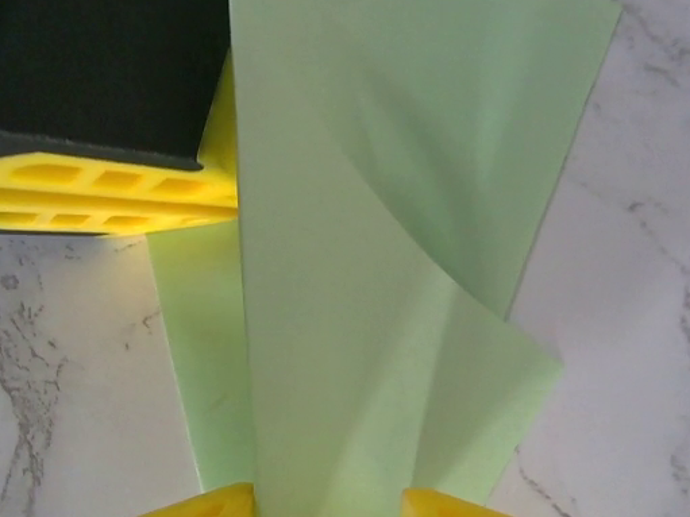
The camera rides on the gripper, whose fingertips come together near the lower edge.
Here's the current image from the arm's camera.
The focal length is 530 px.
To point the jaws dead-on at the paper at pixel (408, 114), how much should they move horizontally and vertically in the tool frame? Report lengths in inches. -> right by 0.7 in, up by 2.4 in
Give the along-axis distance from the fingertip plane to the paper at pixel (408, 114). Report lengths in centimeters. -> 6.5 cm
